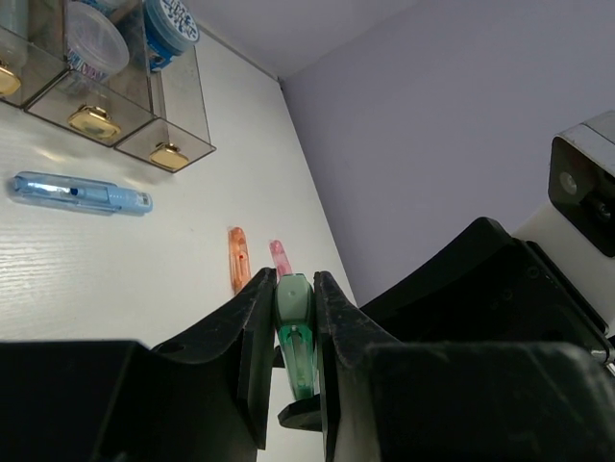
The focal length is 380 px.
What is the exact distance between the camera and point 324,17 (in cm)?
74.8

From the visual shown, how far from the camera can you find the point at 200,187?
1.537 ft

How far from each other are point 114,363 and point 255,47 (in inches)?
33.10

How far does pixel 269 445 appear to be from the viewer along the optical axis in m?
0.083

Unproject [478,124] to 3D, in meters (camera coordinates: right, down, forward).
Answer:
(0.336, -0.224, 0.748)

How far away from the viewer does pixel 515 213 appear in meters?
0.723

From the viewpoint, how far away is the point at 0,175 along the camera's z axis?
0.267 meters

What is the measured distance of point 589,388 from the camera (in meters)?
0.034

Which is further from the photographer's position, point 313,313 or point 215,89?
point 215,89

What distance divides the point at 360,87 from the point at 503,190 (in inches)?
14.92

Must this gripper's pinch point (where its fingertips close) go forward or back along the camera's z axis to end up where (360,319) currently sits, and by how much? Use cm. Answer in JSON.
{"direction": "back", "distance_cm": 5.7}

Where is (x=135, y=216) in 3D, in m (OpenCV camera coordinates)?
(-0.169, -0.020, 0.363)

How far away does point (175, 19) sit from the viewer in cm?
41.5

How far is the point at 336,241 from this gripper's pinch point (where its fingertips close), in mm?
736

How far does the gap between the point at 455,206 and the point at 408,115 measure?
22.0 centimetres

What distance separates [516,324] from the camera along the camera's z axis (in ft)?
0.487

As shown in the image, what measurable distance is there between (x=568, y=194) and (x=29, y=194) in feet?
1.101

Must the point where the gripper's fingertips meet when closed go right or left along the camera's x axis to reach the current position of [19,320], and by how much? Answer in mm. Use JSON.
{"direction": "left", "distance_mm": 186}

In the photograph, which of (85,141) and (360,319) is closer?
(360,319)

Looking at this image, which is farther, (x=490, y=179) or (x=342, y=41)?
(x=342, y=41)

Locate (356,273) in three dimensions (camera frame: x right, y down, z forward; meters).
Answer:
(0.107, 0.085, 0.864)

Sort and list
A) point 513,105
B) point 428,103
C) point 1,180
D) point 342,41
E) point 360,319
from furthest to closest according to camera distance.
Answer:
point 342,41
point 428,103
point 513,105
point 1,180
point 360,319

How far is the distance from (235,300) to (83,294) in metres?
0.242

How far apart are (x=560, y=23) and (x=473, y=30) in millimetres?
149

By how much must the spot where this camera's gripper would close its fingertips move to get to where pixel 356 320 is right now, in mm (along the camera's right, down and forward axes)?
(17, 4, -56)

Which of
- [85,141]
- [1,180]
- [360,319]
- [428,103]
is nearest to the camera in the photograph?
[360,319]

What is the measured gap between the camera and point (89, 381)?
3.2cm
